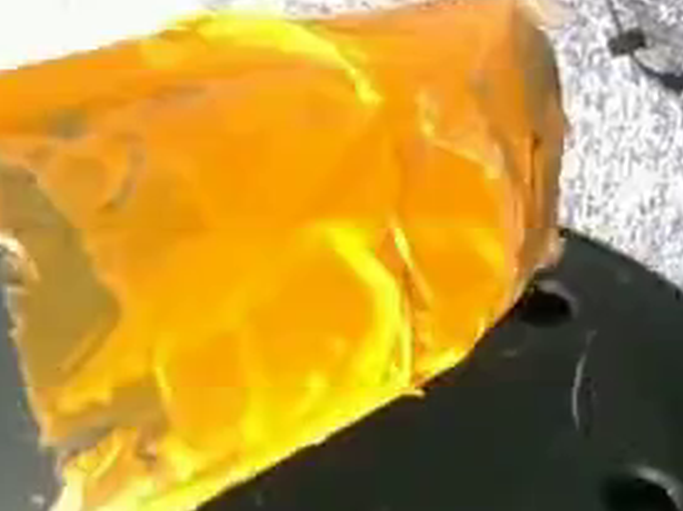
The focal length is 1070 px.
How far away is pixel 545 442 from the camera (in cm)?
13.6

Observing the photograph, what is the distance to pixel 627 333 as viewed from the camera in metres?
0.151

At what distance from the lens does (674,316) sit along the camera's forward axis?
6.13 inches

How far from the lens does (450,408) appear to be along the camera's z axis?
5.48 inches
